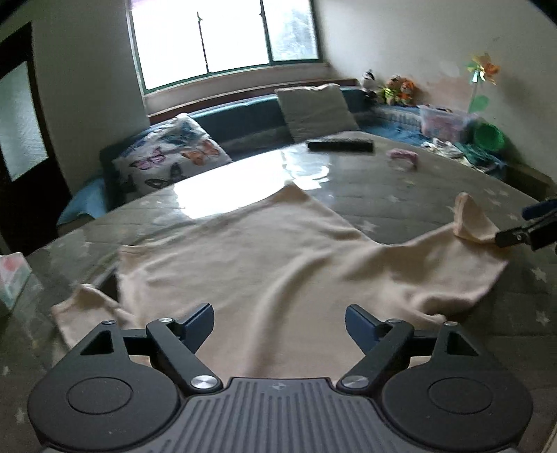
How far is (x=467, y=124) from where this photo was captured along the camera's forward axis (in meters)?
1.282

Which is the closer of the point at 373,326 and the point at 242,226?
the point at 373,326

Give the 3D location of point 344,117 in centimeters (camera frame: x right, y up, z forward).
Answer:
(52.2, 103.4, 189.8)

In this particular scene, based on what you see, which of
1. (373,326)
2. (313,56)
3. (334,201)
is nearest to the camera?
(373,326)

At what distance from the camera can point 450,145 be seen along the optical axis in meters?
1.304

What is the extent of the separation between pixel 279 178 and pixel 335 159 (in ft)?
0.469

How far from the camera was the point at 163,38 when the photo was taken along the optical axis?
5.705 ft

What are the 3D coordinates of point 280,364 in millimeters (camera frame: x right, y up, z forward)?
(0, -89, 180)

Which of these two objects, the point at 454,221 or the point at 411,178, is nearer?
the point at 454,221

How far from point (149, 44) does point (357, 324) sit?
2.837m

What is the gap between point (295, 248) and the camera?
0.960 feet

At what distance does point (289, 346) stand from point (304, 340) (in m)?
0.013

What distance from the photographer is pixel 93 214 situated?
101.1 centimetres

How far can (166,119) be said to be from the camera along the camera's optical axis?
186.0 centimetres

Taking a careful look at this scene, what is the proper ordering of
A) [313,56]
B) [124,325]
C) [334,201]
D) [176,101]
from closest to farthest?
[124,325], [334,201], [176,101], [313,56]

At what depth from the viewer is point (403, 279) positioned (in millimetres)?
224

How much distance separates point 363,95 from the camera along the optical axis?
6.635 ft

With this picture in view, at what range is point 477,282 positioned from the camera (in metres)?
0.206

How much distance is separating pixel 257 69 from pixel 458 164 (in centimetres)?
246.6

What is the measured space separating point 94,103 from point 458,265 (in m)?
2.088

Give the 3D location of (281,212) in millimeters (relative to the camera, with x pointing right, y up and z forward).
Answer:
(1, 45, 362)

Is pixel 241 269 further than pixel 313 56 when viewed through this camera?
No

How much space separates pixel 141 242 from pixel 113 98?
1.712 meters
